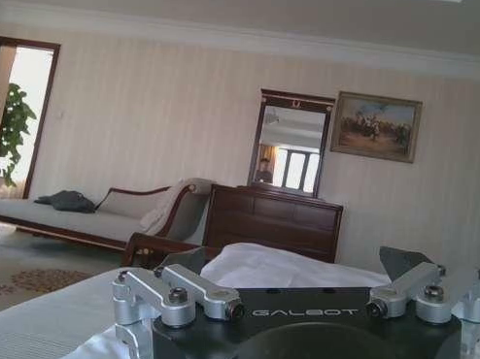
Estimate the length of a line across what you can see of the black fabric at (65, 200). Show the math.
Real size ≈ 53.4 cm
Edges: (38, 198), (92, 203)
Size in pixels = √((92 − 38)² + (203 − 198)²) = 54 px
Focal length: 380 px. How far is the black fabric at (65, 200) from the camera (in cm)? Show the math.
Distance = focal length × real size ÷ size in pixels = 380 × 53.4 ÷ 54 = 375.8 cm
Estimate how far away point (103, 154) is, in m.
3.961
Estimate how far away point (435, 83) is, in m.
3.629
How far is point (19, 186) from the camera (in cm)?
444.6
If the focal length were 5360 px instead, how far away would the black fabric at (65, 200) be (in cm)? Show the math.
Distance = focal length × real size ÷ size in pixels = 5360 × 53.4 ÷ 54 = 5300.4 cm
